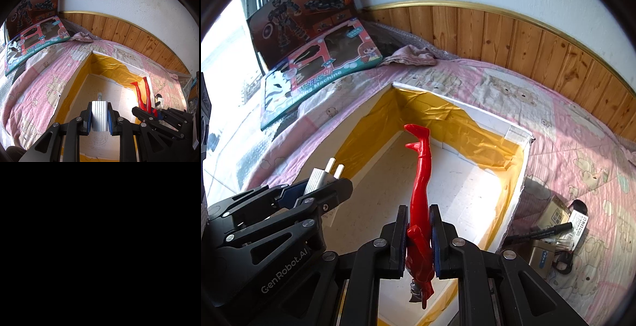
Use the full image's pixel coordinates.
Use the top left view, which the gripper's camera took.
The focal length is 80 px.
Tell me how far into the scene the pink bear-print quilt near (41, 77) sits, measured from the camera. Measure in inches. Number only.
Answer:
10.7
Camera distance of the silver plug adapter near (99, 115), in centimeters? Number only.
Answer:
9.6
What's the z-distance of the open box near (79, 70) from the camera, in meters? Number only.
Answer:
0.203
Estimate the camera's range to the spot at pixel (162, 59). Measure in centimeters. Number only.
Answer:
51.8
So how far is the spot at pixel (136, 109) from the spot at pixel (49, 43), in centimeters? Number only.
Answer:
48.9
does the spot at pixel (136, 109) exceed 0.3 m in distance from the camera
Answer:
no
